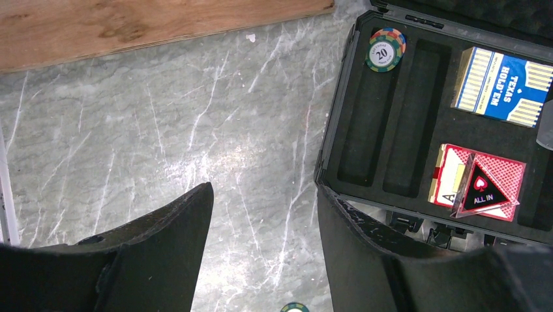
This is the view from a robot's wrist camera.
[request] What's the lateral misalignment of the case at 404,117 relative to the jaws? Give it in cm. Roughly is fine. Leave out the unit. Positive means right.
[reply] 15
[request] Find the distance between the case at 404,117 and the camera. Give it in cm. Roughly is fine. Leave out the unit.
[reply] 33
